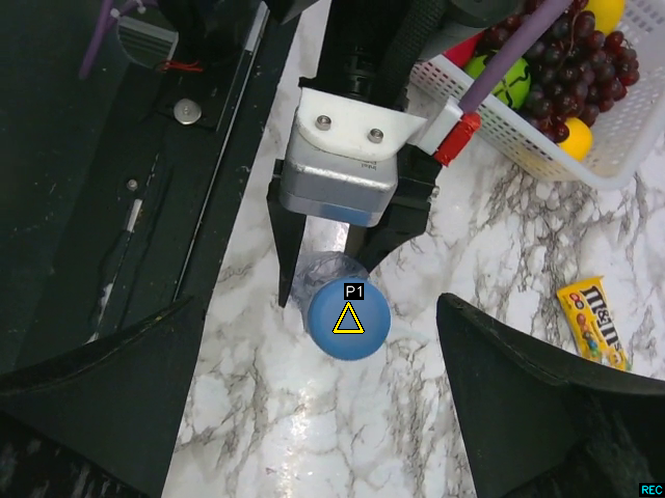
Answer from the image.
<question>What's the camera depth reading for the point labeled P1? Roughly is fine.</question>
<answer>~0.16m</answer>
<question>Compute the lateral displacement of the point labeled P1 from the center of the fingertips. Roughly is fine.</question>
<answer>Right 0.01m</answer>
